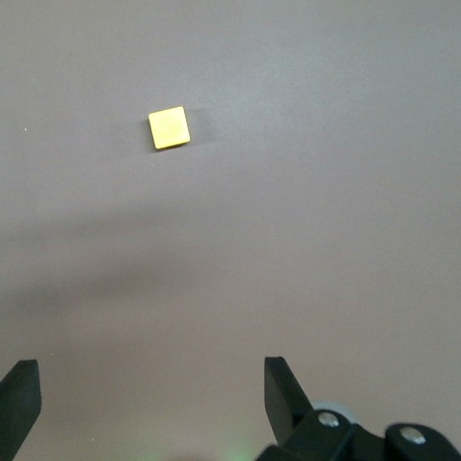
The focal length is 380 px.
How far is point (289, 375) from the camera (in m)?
0.13
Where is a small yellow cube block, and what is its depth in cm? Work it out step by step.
Location: (169, 129)
Edge pixels: (165, 110), (174, 146)
Span in pixels = √((174 − 165)² + (146 − 110)²) = 37 px
Actual span ≈ 5.0 cm
Distance = focal length × actual span ÷ span in pixels = 380 × 5.0 ÷ 37 = 51.4 cm
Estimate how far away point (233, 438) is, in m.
0.68
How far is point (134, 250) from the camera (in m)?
0.61
